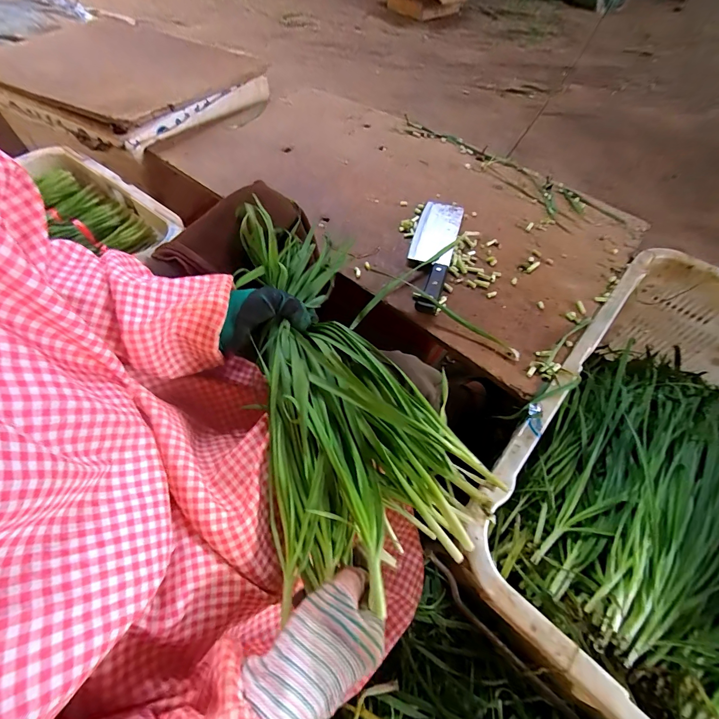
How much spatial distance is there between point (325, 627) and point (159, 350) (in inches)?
11.38

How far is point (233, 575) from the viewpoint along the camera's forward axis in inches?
11.91

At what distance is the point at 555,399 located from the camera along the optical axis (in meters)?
0.454

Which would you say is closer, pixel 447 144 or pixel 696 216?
pixel 447 144

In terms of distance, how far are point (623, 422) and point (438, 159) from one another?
2.031 ft

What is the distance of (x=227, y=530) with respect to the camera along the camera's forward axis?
0.976 feet

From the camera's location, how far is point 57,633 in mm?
181

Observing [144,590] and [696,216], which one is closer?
[144,590]

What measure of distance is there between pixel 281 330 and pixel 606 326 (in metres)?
0.478

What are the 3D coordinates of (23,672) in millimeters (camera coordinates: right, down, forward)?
(-156, 146, 164)

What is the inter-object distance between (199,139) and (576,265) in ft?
2.636

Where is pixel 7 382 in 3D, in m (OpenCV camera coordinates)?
(-0.198, 0.013, 0.198)

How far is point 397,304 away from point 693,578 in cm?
51.3

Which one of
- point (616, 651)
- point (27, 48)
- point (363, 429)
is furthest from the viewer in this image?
point (27, 48)

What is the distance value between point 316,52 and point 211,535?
8.596 ft

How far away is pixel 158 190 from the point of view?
0.779 meters

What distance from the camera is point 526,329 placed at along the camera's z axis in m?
0.521

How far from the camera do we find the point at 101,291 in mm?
336

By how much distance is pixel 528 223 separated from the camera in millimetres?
653

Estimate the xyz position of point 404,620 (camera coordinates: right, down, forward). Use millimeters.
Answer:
(53, 305, 411)

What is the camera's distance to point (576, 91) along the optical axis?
202.2cm

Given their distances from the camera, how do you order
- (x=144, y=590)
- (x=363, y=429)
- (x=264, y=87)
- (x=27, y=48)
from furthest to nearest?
(x=27, y=48)
(x=264, y=87)
(x=363, y=429)
(x=144, y=590)

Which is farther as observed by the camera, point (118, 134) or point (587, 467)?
point (118, 134)
